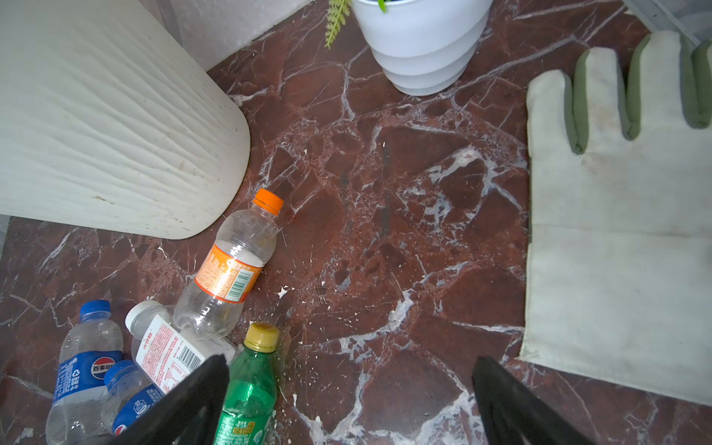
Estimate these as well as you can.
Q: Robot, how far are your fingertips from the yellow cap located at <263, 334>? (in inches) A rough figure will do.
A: 7 inches
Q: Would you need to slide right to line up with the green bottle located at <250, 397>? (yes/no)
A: no
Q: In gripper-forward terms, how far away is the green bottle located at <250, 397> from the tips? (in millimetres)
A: 72 millimetres
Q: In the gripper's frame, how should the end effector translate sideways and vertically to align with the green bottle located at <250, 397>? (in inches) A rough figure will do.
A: 3 inches to the left; 5 inches down
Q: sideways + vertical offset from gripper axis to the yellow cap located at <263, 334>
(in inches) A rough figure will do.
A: 3 inches to the left; 4 inches down
